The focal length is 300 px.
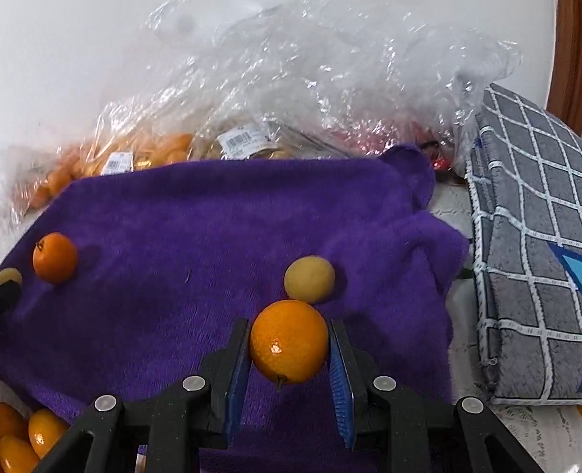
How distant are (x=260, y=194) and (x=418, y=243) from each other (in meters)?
0.14

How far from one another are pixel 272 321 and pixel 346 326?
57 mm

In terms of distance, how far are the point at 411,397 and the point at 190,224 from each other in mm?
205

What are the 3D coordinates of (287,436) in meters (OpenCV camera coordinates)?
(-0.001, 0.087, 0.108)

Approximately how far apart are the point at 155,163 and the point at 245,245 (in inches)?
6.18

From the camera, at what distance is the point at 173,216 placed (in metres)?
0.24

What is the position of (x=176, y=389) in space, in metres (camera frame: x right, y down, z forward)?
(-0.032, 0.042, 0.070)

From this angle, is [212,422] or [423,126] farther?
[423,126]

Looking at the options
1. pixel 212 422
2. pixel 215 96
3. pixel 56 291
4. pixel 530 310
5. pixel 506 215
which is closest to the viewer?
pixel 212 422

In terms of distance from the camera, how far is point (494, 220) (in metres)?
0.16

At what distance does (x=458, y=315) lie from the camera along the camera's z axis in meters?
0.15

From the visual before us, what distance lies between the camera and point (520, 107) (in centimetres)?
22.3

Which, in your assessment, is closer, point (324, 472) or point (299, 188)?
point (324, 472)

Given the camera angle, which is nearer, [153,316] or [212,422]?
[212,422]

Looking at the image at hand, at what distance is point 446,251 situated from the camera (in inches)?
5.57

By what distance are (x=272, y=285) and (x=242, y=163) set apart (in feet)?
0.36

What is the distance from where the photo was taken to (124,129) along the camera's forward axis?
1.031 feet

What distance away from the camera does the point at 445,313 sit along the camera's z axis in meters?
0.12

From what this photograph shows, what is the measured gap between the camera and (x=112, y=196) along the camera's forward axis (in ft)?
0.83

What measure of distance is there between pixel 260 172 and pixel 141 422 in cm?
20.2

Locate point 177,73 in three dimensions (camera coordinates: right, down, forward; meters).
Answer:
(-0.136, -0.200, 0.303)

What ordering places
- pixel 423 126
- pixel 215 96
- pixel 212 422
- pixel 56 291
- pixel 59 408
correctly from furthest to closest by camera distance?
1. pixel 215 96
2. pixel 423 126
3. pixel 56 291
4. pixel 59 408
5. pixel 212 422

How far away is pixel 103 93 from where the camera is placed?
326 millimetres
